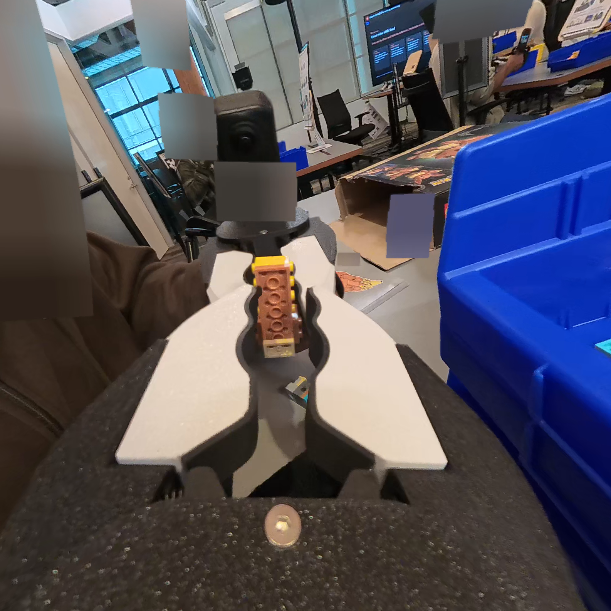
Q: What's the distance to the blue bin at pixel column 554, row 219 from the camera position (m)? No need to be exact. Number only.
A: 0.14
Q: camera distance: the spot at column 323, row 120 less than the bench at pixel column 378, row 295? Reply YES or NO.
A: NO.
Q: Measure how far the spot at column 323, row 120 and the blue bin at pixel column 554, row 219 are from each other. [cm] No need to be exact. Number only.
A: 561
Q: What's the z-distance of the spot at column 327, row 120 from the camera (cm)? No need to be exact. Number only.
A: 430
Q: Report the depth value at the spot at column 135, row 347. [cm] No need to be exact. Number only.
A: 36
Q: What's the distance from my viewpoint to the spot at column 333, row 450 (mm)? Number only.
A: 71
